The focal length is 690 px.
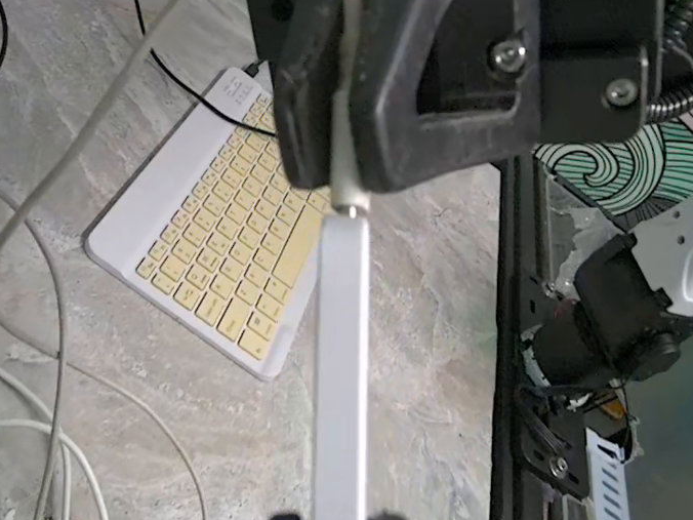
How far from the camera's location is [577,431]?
593mm

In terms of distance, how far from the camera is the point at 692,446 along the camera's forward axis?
697 mm

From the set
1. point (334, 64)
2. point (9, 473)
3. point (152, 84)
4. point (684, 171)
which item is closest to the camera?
point (334, 64)

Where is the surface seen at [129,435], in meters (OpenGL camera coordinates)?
(-0.120, -0.087, -0.392)

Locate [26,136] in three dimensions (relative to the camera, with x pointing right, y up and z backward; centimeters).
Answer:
(-21.2, 7.7, -44.3)

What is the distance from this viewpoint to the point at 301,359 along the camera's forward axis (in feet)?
1.593

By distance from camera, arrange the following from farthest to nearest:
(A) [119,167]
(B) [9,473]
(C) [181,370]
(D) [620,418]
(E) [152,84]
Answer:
1. (D) [620,418]
2. (E) [152,84]
3. (A) [119,167]
4. (C) [181,370]
5. (B) [9,473]

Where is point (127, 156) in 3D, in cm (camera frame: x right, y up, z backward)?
(-15.7, 7.1, -48.5)

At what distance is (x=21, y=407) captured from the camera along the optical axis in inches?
14.41

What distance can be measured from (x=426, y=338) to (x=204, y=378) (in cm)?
19.9

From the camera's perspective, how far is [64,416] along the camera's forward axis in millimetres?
377

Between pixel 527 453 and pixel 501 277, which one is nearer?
pixel 527 453

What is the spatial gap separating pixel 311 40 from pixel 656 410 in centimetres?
67.8

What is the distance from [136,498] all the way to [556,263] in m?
0.482

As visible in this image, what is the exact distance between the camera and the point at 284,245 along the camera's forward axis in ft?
1.712

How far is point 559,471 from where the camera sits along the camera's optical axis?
0.555m

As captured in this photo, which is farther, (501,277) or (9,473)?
(501,277)

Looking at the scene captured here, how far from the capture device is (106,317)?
41.7 centimetres

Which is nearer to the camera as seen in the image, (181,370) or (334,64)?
(334,64)

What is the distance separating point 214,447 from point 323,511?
34.1cm

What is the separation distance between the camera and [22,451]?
35.8 cm

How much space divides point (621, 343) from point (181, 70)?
0.403 m

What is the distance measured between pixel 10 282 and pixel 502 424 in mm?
372
